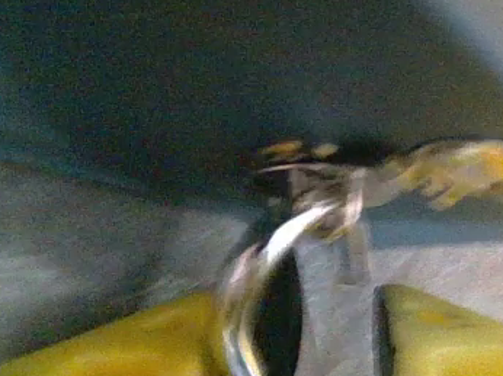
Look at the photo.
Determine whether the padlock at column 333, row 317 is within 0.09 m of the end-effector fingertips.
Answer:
yes
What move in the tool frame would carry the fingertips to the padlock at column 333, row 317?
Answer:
right: 0.007 m, down: 0.037 m and forward: 0.037 m
